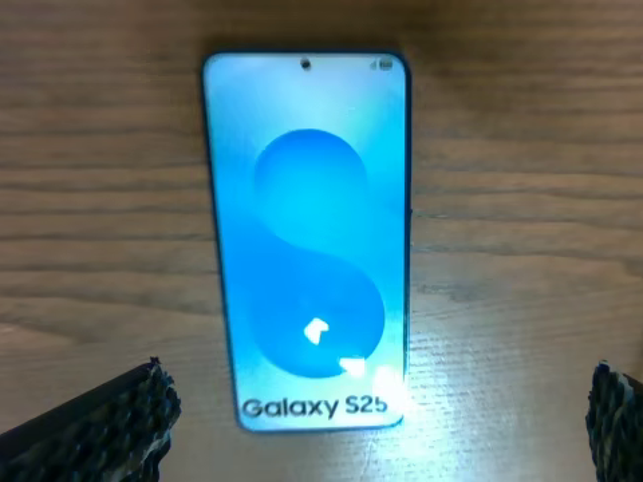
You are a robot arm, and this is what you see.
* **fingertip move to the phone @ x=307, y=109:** 0.03 m left, then 0.05 m up, then 0.09 m forward.
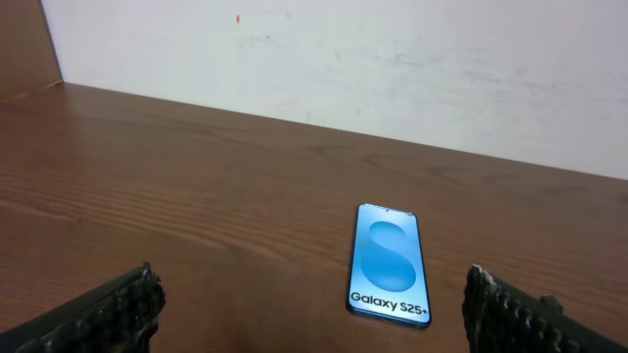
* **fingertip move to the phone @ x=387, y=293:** 0.07 m right, then 0.16 m down, then 0.15 m forward.
